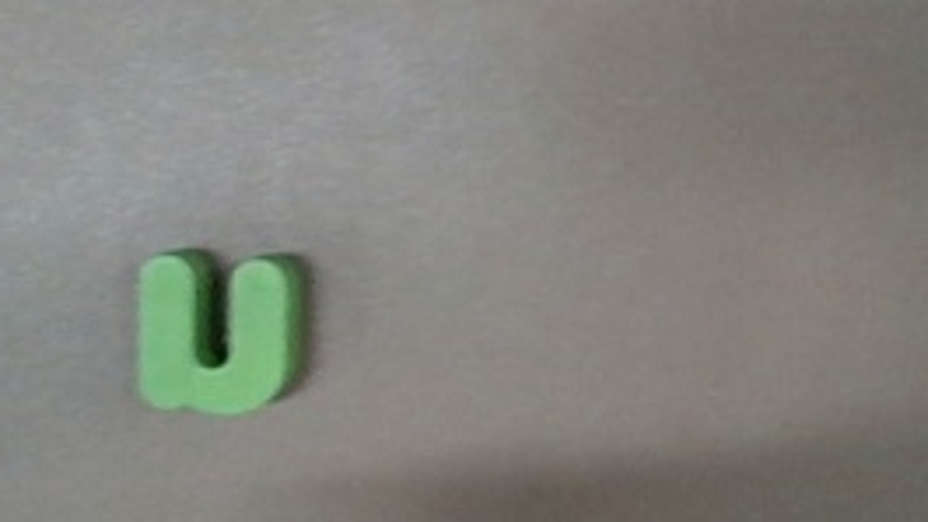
how wide would u say the green letter at pixel column 208, row 345 is
Give it in m. Number only.
Answer: 0.026
Work out how far the green letter at pixel column 208, row 345 is from the camera's viewpoint. Give it in m. Number only.
Answer: 0.211
